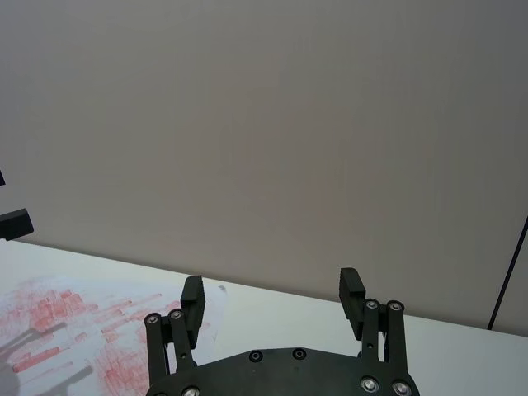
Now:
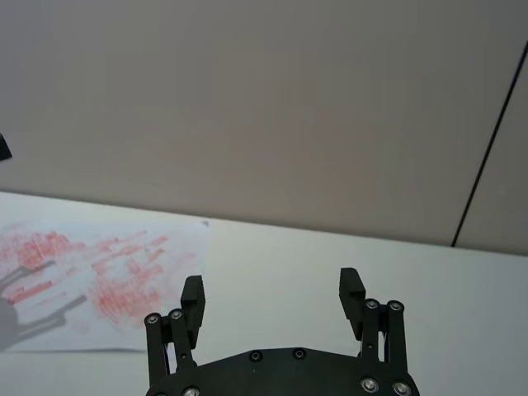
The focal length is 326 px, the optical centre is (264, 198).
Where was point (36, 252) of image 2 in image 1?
[49, 313]
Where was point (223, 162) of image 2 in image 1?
[243, 226]
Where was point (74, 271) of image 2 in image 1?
[84, 337]
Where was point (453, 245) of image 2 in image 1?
[489, 328]
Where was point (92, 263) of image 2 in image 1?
[103, 328]
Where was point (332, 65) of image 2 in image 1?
[357, 139]
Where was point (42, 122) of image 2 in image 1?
[70, 179]
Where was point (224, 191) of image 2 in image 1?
[243, 256]
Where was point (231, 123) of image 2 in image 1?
[253, 189]
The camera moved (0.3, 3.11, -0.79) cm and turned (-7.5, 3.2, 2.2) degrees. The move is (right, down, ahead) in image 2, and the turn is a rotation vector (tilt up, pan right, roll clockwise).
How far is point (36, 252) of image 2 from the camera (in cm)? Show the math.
Match in image 1: (49, 313)
Lens distortion: small
Without the rotation = (49, 313) rotated by (7.5, -3.2, -2.2) degrees = (35, 279)
Disparity in y = 279 - 252 = 27 px
Pixels from centre = 279 - 198 = 81 px
Depth = (focal length * move down - pixels from centre * move ahead) / disparity = (326 * 3.11 - 81 * (-0.79)) / 27 = (1013.86 - (-63.99)) / 27 = 1077.85 / 27 = 39.9 cm
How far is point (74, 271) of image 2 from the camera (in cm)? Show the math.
Match in image 1: (84, 337)
Lens distortion: small
Without the rotation = (84, 337) rotated by (7.5, -3.2, -2.2) degrees = (73, 299)
Disparity in y = 299 - 271 = 28 px
Pixels from centre = 299 - 198 = 101 px
Depth = (focal length * move down - pixels from centre * move ahead) / disparity = (326 * 3.11 - 101 * (-0.79)) / 28 = (1013.86 - (-79.79)) / 28 = 1093.65 / 28 = 39.1 cm
